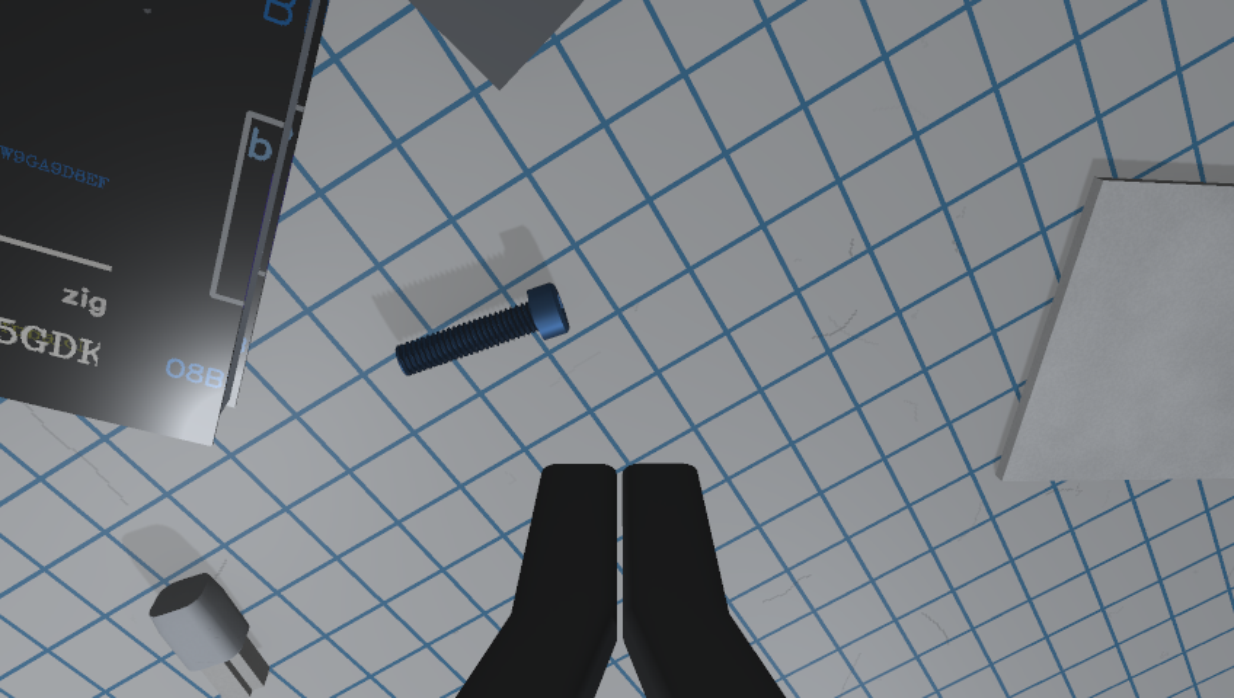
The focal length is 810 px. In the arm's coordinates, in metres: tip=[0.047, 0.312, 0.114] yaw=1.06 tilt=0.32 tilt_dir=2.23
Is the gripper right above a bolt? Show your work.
Bolt: pixel (488, 332)
Going straight down, the gripper lands at: (566, 247)
Gap right in the image ≈ -0.020 m
Gap up in the image ≈ -0.016 m
Image right, in the arm's axes = (cos(yaw), sin(yaw)) = (cos(1.06), sin(1.06)) = (0.489, 0.872)
Image up, in the arm's axes = (-sin(yaw), cos(yaw)) = (-0.872, 0.489)
Move = gap right · image right + gap up · image up = -0.020 · (0.489, 0.872) + (-0.016) · (-0.872, 0.489) = (0.004, -0.025) m
Goal = tip + move = (0.047, 0.312) + (0.004, -0.025) = (0.051, 0.287) m
Length of the move = √(0.004² + (-0.025)²) = 0.025 m
Lined up (within 0.02 m)? 0.025 ≥ 0.02, so no
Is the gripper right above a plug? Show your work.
Plug: pixel (210, 634)
Going straight down, the gripper lands at: (566, 247)
Gap right in the image ≈ -0.096 m
Gap up in the image ≈ -0.094 m
Image right, in the arm's axes = (cos(yaw), sin(yaw)) = (cos(1.06), sin(1.06)) = (0.489, 0.872)
Image up, in the arm's axes = (-sin(yaw), cos(yaw)) = (-0.872, 0.489)
Move = gap right · image right + gap up · image up = -0.096 · (0.489, 0.872) + (-0.094) · (-0.872, 0.489) = (0.035, -0.130) m
Goal = tip + move = (0.047, 0.312) + (0.035, -0.130) = (0.082, 0.182) m
Length of the move = √(0.035² + (-0.130)²) = 0.135 m
Lined up (within 0.02 m)? 0.135 ≥ 0.02, so no
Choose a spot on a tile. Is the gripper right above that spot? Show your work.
Tile: pixel (1135, 342)
Going straight down, the gripper lands at: (566, 247)
Gap right in the image ≈ 0.150 m
Gap up in the image ≈ -0.033 m
Image right, in the arm's axes = (cos(yaw), sin(yaw)) = (cos(1.06), sin(1.06)) = (0.489, 0.872)
Image up, in the arm's axes = (-sin(yaw), cos(yaw)) = (-0.872, 0.489)
Move = gap right · image right + gap up · image up = 0.150 · (0.489, 0.872) + (-0.033) · (-0.872, 0.489) = (0.102, 0.115) m
Goal = tip + move = (0.047, 0.312) + (0.102, 0.115) = (0.149, 0.427) m
Length of the move = √(0.102² + 0.115²) = 0.154 m
Lined up (within 0.02 m)? 0.154 ≥ 0.02, so no
